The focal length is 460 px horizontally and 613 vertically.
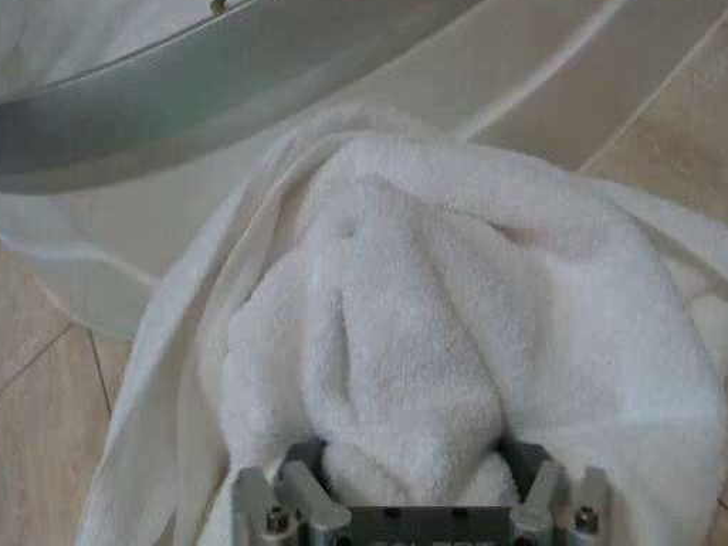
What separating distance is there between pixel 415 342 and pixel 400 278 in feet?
0.074

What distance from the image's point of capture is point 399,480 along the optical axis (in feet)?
0.579

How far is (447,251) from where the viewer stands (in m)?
0.209

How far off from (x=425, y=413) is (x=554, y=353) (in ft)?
0.206

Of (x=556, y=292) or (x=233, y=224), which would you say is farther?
(x=233, y=224)

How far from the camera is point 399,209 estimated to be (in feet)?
0.709

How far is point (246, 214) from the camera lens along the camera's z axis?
262 mm

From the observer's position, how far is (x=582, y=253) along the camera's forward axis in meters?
0.207

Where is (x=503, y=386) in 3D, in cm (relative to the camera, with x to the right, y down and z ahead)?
(6.1, 3.7, 19.7)

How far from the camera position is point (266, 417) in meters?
0.198

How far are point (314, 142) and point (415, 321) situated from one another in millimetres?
116

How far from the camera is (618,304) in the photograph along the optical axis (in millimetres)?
194

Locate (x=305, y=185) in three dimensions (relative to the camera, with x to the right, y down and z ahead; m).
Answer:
(-0.032, -0.037, 0.264)

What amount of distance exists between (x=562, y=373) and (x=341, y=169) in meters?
0.138

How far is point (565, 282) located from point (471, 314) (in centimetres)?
4.7

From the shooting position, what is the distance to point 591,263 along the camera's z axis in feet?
0.672

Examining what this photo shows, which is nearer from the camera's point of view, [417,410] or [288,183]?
[417,410]

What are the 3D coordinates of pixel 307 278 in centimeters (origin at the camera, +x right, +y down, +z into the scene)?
(-2.6, 0.2, 22.2)

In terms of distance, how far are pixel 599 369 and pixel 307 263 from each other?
0.447 ft

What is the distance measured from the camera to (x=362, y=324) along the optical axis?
0.643ft
